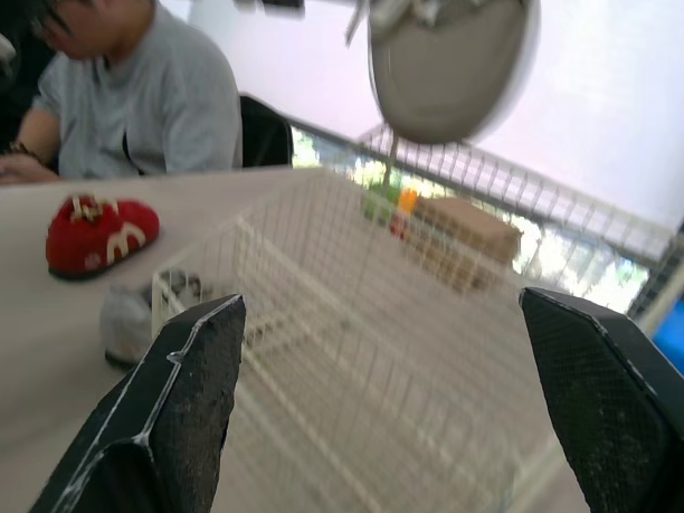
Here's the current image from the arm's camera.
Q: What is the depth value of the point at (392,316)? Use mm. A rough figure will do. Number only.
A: 485
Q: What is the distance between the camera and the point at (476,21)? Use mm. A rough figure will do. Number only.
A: 273
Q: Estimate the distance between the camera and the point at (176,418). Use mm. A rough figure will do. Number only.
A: 65
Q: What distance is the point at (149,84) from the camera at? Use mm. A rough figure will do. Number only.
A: 840
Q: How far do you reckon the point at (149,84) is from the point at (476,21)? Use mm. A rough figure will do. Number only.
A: 750
